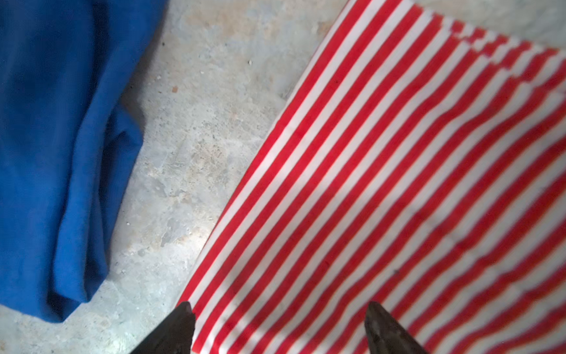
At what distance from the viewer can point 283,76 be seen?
0.392 feet

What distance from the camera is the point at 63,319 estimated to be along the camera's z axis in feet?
0.417

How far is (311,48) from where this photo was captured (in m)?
0.117

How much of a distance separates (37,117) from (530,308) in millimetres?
267

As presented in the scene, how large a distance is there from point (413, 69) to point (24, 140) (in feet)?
0.684

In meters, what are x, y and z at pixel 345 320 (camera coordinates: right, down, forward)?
(0.033, 0.071, 0.114)

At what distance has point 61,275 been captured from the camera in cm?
11.9

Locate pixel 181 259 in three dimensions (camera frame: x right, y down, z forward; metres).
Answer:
(-0.063, 0.048, 0.131)

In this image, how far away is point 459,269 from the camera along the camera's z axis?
0.108m

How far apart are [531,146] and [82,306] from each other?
0.893 ft

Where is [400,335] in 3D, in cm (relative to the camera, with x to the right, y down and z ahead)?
(3.9, 4.9, 7.1)

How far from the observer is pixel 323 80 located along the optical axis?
116mm

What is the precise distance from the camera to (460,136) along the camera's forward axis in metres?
0.107

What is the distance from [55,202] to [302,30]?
160mm

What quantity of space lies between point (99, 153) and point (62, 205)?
0.115 ft

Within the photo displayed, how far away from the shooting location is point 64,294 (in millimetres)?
122

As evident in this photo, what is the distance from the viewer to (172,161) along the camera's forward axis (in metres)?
0.130

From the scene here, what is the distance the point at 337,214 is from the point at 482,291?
0.075 meters
